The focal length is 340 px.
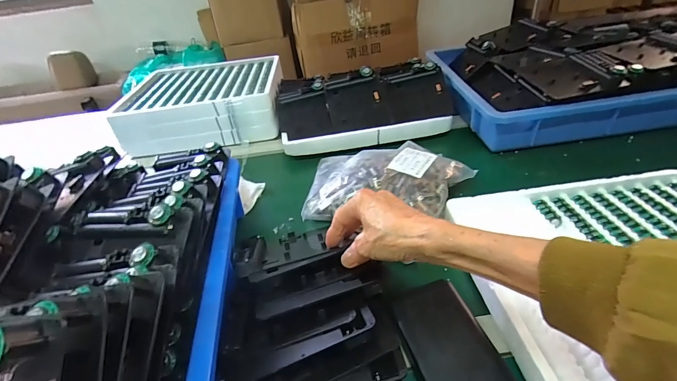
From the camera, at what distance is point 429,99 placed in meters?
0.674

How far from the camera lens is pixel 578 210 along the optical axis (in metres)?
0.428

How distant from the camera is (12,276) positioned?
283 millimetres

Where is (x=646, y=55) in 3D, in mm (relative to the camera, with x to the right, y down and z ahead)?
(553, -242, 600)

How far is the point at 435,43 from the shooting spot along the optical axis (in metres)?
2.020

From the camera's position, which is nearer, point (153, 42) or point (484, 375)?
point (484, 375)

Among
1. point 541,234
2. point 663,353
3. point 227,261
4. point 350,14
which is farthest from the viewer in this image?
point 350,14

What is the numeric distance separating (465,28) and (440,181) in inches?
73.45

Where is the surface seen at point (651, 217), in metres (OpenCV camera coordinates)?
(0.373, 0.032, 0.401)

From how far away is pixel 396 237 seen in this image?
10.70 inches

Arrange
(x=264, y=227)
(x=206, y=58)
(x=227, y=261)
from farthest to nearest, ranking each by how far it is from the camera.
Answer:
(x=206, y=58) → (x=264, y=227) → (x=227, y=261)

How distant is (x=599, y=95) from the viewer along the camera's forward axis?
55.5cm

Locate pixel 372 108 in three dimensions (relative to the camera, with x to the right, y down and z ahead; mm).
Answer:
(66, -159, 655)

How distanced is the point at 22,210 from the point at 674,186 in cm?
74.6

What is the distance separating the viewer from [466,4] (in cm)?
189.0

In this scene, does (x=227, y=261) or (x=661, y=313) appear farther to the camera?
(x=227, y=261)

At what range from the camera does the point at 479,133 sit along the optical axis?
2.045ft

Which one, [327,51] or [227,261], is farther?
[327,51]

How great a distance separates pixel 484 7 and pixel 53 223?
7.184 feet

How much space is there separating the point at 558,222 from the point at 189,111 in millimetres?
655

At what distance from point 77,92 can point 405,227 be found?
2.638 meters

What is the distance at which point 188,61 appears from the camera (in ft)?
6.705

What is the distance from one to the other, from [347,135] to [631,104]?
1.580 ft
